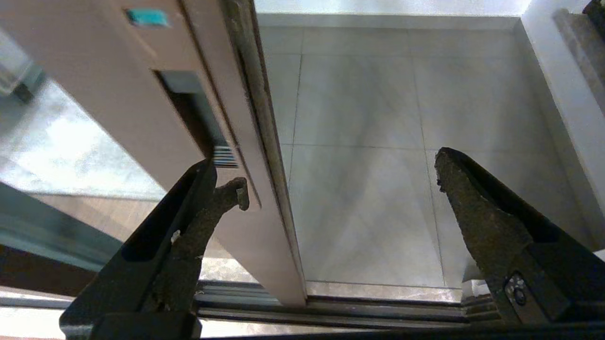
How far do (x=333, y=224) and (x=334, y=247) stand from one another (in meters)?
0.10

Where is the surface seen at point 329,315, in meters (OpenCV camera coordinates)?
(0.096, 0.538, 1.124)

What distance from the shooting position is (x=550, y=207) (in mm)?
1267

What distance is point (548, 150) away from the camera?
138.0 centimetres

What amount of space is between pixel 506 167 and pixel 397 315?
0.84 m

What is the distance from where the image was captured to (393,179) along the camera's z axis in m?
1.36

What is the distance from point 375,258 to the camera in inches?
47.95

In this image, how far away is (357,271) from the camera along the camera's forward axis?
3.940 feet

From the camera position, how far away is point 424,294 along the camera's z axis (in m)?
1.14

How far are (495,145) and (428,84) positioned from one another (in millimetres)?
443

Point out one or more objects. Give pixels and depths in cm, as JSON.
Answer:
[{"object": "track", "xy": [378, 309], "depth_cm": 110.3}]

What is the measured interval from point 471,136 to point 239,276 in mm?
1234

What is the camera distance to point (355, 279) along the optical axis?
46.65 inches

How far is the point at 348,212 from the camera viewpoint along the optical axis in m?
1.30

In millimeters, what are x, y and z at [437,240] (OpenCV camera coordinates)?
(550, 283, 1234)

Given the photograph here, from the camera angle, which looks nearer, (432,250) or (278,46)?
(432,250)
